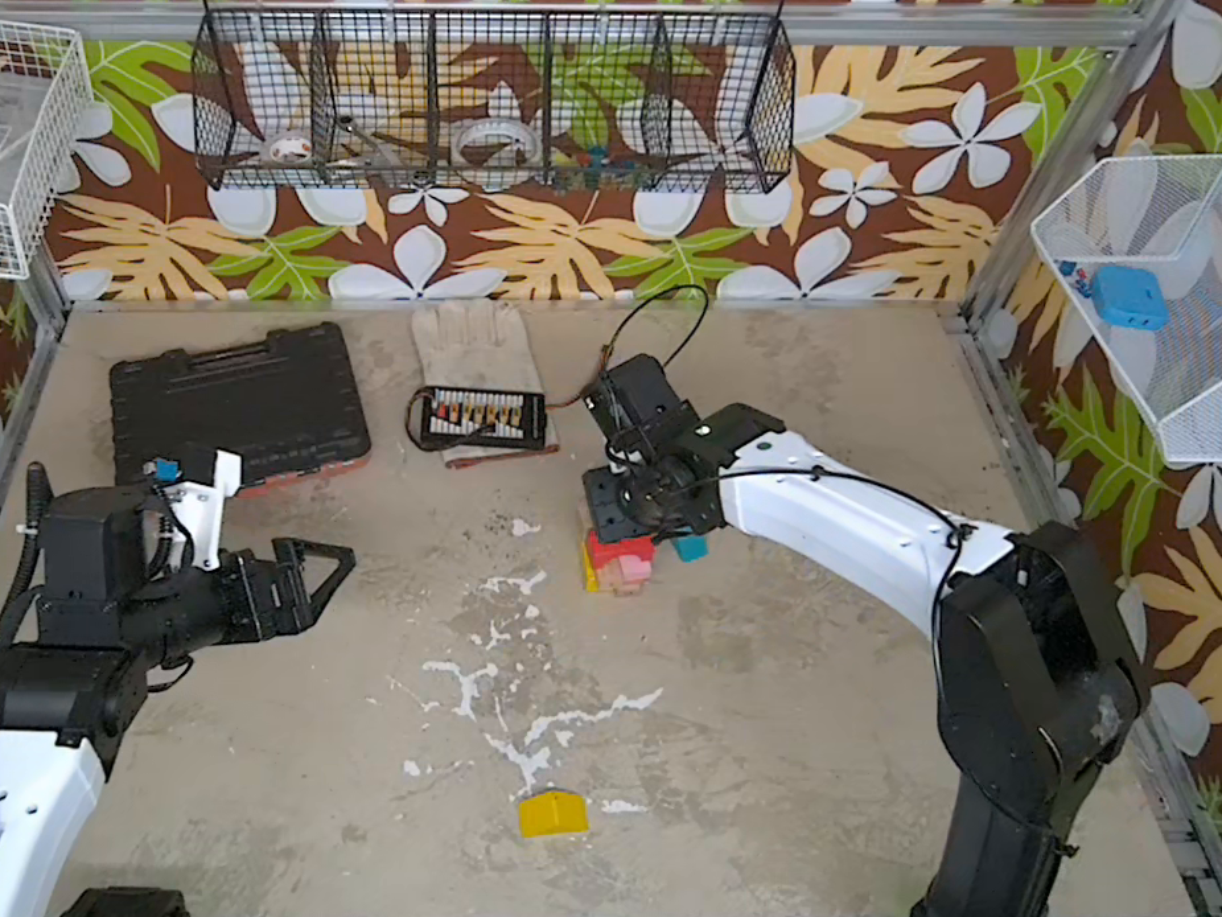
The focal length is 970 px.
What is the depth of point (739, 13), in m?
0.931
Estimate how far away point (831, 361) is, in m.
1.168
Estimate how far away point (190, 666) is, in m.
0.676
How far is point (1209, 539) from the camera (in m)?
0.875
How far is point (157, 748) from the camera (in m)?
0.880
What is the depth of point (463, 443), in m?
1.066
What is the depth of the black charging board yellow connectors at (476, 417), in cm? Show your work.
Actual size ≈ 15.7 cm
Opposite edges: (406, 417), (546, 417)
Size in pixels = 546 − 406 = 140 px
Depth = focal length × actual size ÷ size in pixels = 970 × 15.7 ÷ 140 = 108.8 cm
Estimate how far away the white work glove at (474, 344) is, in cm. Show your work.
Actual size ≈ 14.1 cm
Opposite edges: (416, 344), (533, 344)
Size in pixels = 533 − 416 = 117 px
Depth = focal length × actual size ÷ size in pixels = 970 × 14.1 ÷ 117 = 116.9 cm
